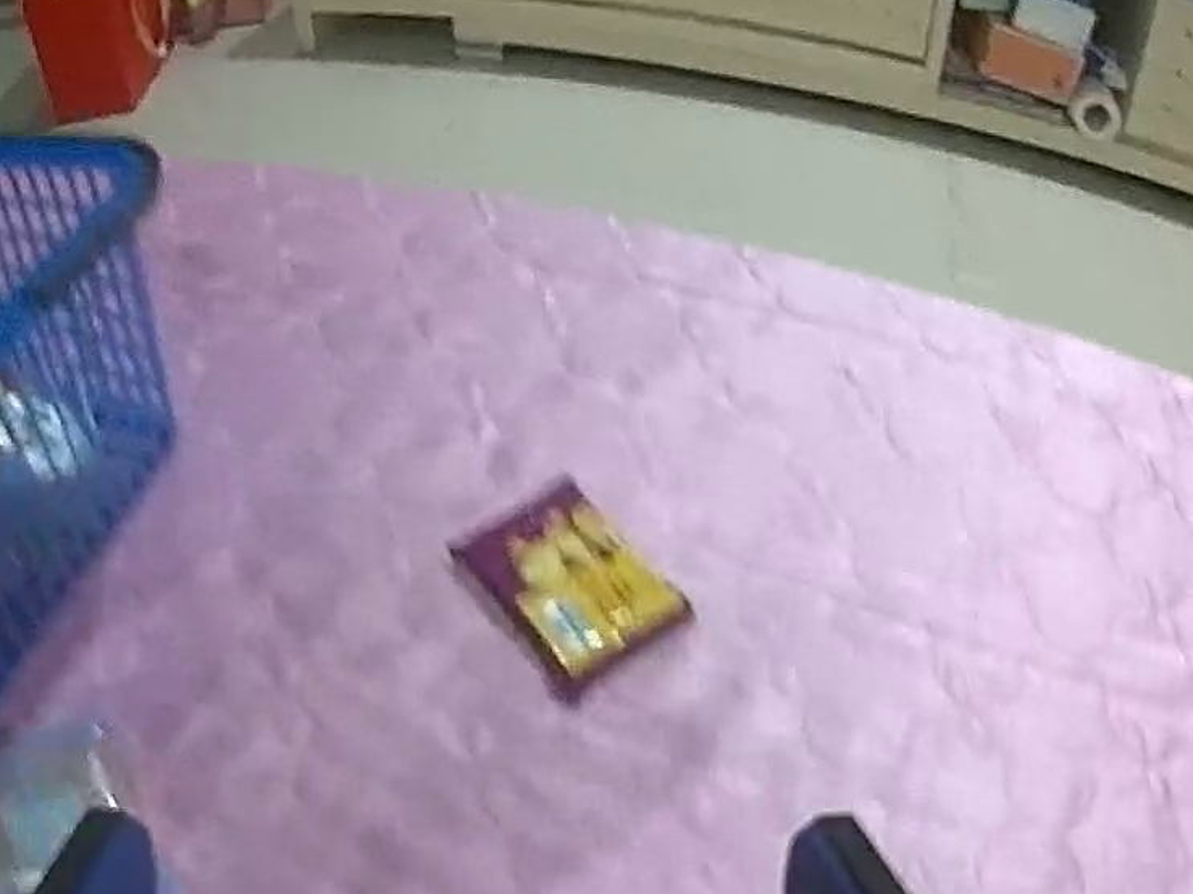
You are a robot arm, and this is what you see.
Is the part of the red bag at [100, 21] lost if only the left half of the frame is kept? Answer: no
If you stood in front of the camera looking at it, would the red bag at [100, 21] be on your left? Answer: no
